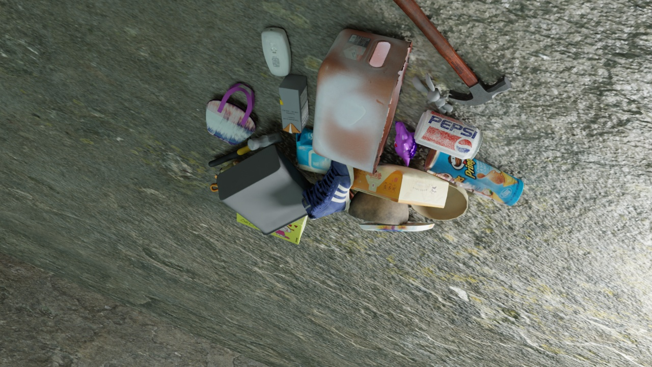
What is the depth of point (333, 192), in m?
1.30
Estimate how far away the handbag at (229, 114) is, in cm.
121.2
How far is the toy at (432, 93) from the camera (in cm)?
100.9
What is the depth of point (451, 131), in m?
1.01
